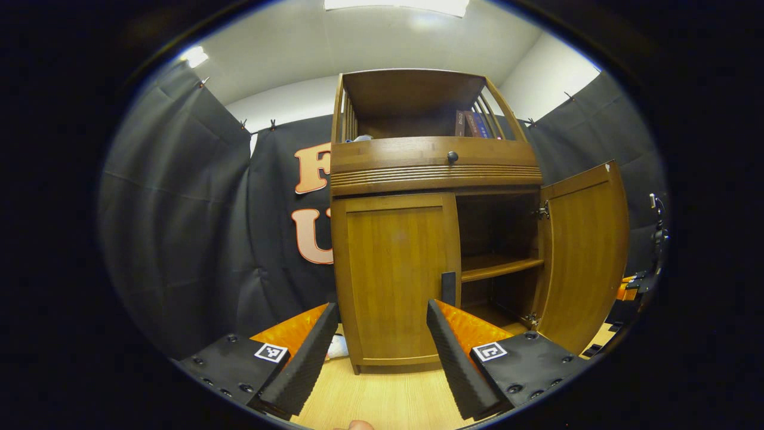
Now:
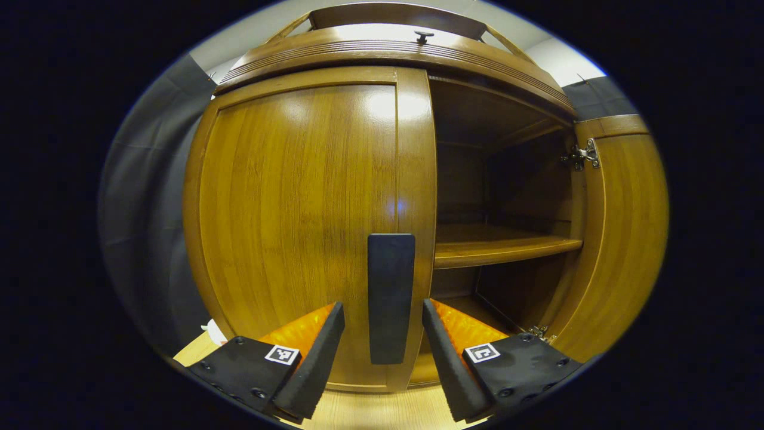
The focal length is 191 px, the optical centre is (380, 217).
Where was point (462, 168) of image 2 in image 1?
[471, 215]
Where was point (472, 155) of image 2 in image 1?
[478, 205]
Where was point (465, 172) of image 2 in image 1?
[474, 218]
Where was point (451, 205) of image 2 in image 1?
[465, 244]
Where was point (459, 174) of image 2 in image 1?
[469, 220]
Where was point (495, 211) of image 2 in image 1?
[497, 245]
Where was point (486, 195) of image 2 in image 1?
[490, 233]
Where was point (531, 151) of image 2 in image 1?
[517, 203]
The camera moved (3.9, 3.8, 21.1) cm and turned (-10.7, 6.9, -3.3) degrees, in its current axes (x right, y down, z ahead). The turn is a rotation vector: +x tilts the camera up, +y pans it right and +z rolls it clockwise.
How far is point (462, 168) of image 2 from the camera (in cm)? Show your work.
Match in image 1: (471, 215)
Lens distortion: too large to triangulate
Depth by eye: about 48.2 cm
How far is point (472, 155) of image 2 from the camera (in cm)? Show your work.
Match in image 1: (478, 205)
Lens distortion: too large to triangulate
Depth by eye: about 47.1 cm
